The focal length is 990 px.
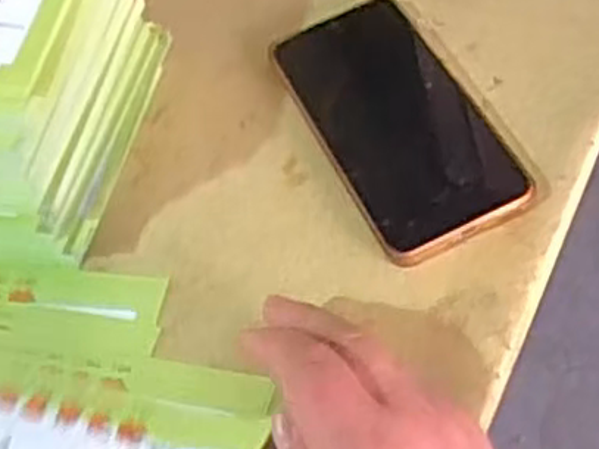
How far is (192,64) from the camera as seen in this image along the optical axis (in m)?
0.545

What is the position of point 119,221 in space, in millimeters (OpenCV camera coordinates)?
(-88, -1, 494)

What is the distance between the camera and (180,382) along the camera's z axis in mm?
435

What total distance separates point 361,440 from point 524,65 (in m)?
0.260

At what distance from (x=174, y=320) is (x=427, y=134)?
0.150 m

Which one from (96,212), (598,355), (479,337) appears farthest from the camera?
(598,355)

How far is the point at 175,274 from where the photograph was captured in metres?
0.472

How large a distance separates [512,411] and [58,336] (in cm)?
76.2

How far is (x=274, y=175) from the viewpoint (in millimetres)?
499

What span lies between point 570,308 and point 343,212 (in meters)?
0.757

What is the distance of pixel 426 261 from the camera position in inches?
17.74

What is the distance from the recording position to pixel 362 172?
0.480m

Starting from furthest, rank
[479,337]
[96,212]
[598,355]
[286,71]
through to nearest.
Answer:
1. [598,355]
2. [286,71]
3. [96,212]
4. [479,337]

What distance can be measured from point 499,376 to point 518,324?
26 mm

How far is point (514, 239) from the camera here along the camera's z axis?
17.71 inches

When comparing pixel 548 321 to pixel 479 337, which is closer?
pixel 479 337

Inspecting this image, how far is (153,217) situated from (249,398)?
116mm

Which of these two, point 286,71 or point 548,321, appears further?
point 548,321

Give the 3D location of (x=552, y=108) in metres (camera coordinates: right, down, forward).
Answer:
(0.128, -0.059, 0.494)

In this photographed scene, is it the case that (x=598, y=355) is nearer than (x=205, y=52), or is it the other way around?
(x=205, y=52)

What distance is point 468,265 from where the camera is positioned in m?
0.446

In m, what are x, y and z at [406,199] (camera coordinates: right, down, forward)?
(0.050, -0.012, 0.462)

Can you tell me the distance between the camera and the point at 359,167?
48.3 centimetres
